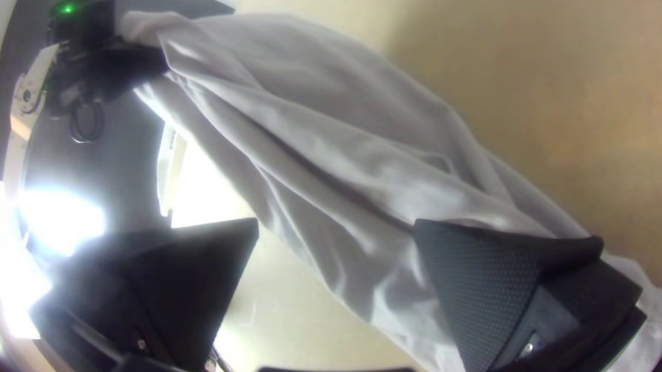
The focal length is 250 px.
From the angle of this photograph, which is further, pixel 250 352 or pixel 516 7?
pixel 250 352

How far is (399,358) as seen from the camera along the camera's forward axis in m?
0.180

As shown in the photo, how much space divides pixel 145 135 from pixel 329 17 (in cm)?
109.0

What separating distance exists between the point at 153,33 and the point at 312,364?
13.85 inches

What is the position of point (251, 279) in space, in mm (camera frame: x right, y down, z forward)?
(-109, 130, 321)

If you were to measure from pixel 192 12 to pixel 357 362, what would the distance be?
1.638 m

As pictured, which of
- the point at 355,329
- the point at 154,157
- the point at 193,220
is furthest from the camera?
the point at 154,157

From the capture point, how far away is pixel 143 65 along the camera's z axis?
0.418 feet

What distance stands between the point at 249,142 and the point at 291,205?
45 millimetres

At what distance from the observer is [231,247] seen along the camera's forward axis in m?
0.085

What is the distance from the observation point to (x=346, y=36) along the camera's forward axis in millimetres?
240

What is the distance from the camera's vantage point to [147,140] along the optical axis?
94.2 centimetres

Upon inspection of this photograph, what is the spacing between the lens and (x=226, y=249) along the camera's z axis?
0.081m

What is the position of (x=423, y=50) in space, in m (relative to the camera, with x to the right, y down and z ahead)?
(0.079, -0.114, 0.183)

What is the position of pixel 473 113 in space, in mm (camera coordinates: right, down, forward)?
(102, -50, 157)

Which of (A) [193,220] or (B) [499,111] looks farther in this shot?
(A) [193,220]

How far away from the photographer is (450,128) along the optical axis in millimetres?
151

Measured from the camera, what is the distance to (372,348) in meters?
0.198

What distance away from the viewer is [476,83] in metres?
0.156

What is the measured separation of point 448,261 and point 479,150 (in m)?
0.097

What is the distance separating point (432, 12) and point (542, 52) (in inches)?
4.18

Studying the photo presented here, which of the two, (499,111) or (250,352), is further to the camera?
(250,352)

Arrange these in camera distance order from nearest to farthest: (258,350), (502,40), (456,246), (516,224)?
(456,246), (516,224), (502,40), (258,350)
